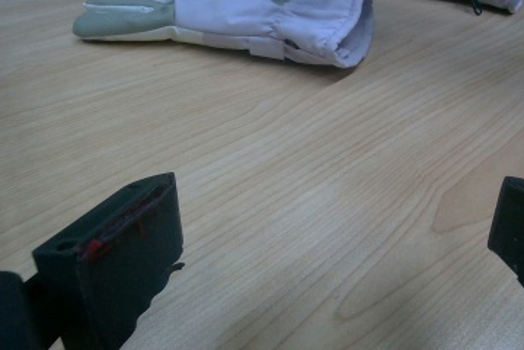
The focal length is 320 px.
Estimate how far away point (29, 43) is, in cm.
27.0
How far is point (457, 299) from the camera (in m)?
0.121
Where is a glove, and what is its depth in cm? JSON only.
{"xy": [315, 32], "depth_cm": 21.1}
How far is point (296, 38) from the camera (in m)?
0.215
